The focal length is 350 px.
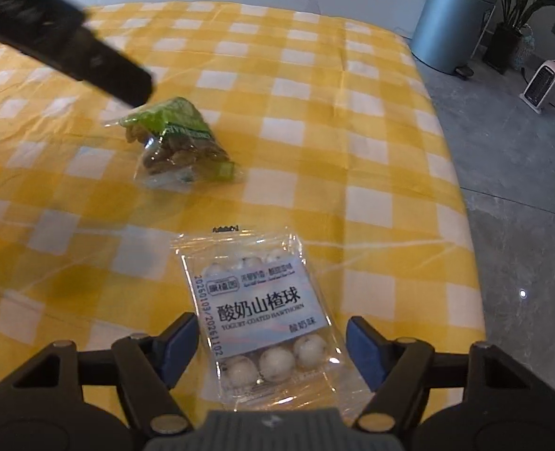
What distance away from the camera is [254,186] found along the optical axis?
21.3 cm

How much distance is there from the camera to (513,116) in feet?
3.50

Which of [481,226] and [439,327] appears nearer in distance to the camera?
[439,327]

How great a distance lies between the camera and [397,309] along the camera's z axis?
0.583ft

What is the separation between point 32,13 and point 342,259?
18.2cm

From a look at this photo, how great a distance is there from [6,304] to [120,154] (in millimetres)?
122

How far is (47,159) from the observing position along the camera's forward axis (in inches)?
8.34

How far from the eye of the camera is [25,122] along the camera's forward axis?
9.16 inches

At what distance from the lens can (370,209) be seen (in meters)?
0.21

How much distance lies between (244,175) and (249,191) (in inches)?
0.48

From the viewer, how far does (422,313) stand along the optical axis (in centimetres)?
17.7

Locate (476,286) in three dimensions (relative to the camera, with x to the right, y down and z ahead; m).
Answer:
(0.123, 0.036, 0.190)

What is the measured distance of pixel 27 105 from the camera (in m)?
0.24

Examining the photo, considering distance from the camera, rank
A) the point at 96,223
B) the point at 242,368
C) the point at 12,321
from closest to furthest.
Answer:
the point at 242,368 → the point at 12,321 → the point at 96,223

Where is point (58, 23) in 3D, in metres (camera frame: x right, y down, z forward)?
(-0.069, -0.065, 0.083)

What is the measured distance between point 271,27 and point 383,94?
0.486ft

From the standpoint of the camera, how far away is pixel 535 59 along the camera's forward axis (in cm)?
134.1

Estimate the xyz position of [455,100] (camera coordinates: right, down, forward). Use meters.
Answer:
(0.604, -0.431, 1.044)

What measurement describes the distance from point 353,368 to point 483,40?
5.698 ft

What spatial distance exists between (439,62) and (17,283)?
1.37 m

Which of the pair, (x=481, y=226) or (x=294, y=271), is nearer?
(x=294, y=271)

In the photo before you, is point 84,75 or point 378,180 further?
point 378,180

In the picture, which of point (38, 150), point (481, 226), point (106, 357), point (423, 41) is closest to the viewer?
point (106, 357)
